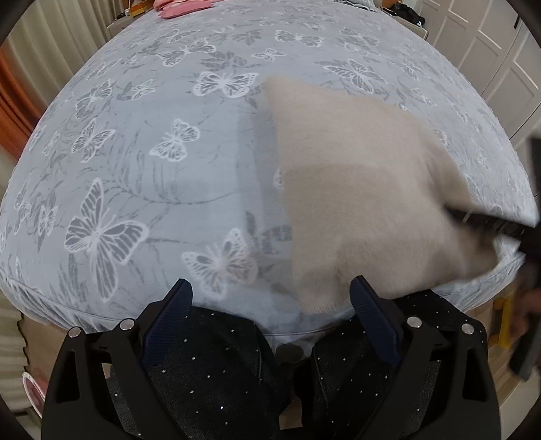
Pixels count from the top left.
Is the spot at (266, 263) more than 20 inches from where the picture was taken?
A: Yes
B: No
B: No
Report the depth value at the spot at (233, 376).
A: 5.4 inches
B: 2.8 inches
A: 5.4 inches
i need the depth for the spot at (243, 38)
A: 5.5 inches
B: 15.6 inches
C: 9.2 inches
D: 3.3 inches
B: 15.6 inches
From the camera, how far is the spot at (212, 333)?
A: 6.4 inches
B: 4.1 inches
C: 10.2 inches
A: 6.4 inches
